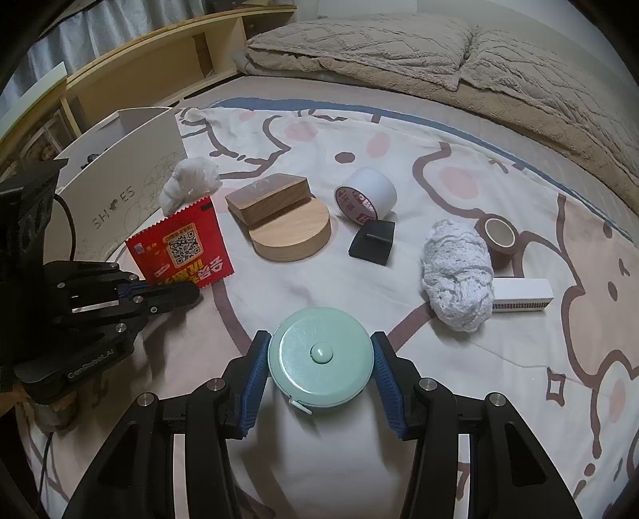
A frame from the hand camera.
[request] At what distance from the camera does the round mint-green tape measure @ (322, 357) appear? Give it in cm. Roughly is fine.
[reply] 10 cm or so.
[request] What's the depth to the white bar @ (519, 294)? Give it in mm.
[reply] About 130 mm.
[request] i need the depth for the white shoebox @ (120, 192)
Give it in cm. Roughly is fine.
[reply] I'd say 20 cm.
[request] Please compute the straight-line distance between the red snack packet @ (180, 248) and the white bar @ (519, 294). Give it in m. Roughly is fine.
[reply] About 0.23 m, straight-line.
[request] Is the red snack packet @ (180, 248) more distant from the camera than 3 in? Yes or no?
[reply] yes
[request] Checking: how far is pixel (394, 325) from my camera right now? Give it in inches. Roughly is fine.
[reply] The depth is 6 in.
